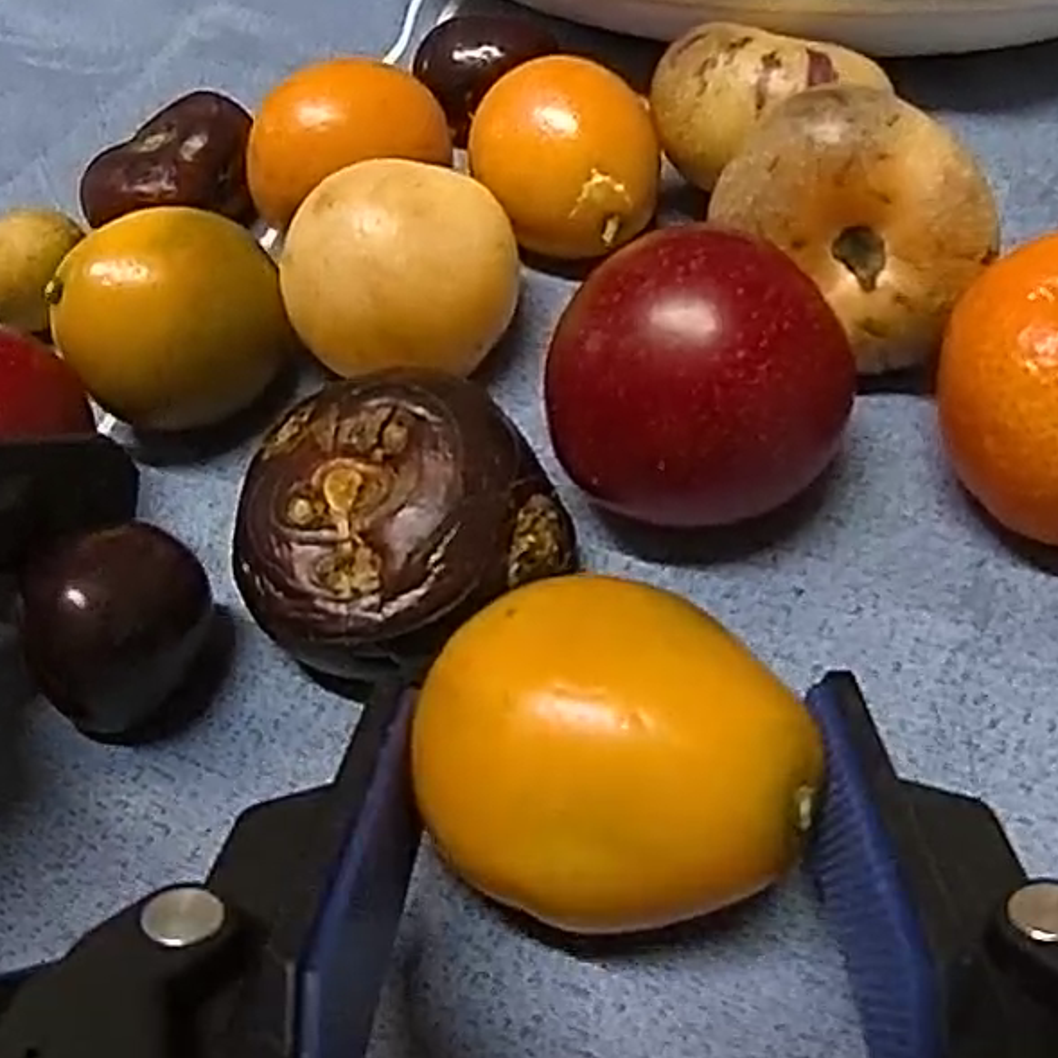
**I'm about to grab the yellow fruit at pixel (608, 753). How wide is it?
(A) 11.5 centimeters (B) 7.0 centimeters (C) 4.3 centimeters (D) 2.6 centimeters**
C

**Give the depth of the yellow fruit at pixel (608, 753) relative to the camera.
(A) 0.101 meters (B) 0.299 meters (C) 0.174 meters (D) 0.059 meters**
A

